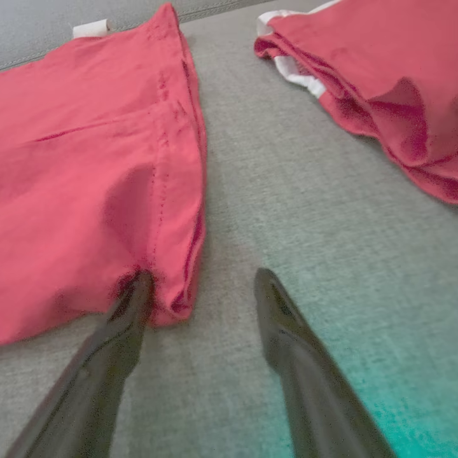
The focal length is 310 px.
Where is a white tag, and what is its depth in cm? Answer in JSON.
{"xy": [97, 29], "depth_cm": 23.0}
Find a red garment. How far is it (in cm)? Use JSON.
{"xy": [42, 156], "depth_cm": 14.3}
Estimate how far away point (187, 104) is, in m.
0.15
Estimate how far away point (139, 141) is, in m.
0.14
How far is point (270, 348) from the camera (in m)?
0.08
